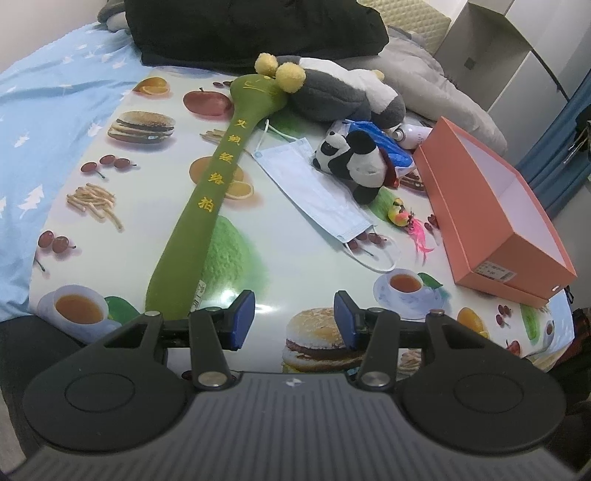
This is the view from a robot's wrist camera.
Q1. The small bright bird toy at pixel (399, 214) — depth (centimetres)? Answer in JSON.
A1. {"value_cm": 37.0}

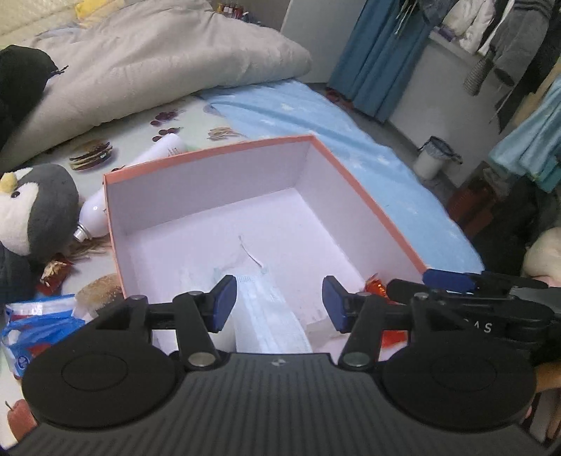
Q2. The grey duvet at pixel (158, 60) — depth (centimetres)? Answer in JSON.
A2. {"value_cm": 42.7}

